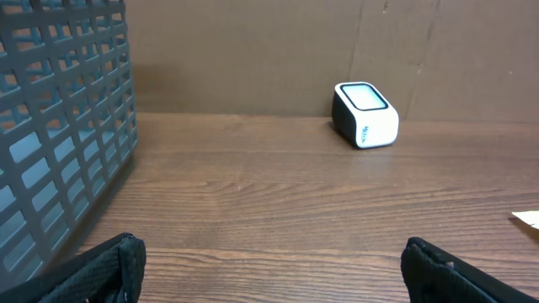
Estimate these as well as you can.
Operator: In the direction the gripper is pointing, how far off is the grey slotted plastic basket at pixel [68, 122]? Report lengths in m. Answer in JSON.
Robot: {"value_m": 0.152}
Operator: quick check: the grey slotted plastic basket at pixel [68, 122] left or right of the tool tip
Answer in JSON.
Robot: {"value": "left"}
